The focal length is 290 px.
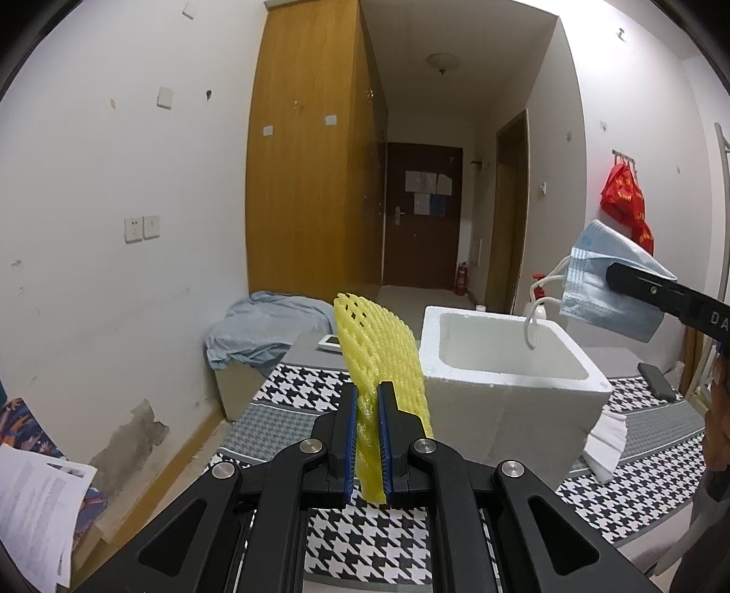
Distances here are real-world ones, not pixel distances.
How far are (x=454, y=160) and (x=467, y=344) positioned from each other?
3882 millimetres

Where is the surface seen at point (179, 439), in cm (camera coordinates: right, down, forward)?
(-82.6, 61.2, 94.5)

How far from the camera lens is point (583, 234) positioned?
17.1 centimetres

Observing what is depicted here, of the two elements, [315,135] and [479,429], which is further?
[315,135]

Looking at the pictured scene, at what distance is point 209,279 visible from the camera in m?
1.220

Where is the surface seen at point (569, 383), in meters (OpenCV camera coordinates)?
(0.163, 0.066, 0.176)

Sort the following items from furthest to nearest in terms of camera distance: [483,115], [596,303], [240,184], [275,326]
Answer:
[483,115]
[240,184]
[275,326]
[596,303]

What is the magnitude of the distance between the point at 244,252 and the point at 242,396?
81.0cm

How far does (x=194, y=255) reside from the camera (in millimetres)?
1093

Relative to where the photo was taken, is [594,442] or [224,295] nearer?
[594,442]

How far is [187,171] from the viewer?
0.956 meters

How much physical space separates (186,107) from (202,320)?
3.228 ft

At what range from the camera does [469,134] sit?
11.004 ft

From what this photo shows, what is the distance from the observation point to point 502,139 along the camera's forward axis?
2309 mm

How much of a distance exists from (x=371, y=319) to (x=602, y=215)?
1.657 meters

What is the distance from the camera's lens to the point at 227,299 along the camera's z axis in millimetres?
1393

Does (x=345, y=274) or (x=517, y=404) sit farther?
(x=345, y=274)

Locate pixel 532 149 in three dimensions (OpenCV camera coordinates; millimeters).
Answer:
(1273, -1156, 1700)

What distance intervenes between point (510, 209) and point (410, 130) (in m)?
1.908

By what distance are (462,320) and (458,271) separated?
3.684 meters

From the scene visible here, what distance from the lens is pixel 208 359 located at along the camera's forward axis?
121.6 centimetres

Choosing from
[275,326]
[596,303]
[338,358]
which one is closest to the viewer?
[596,303]

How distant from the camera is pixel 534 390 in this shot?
177 mm
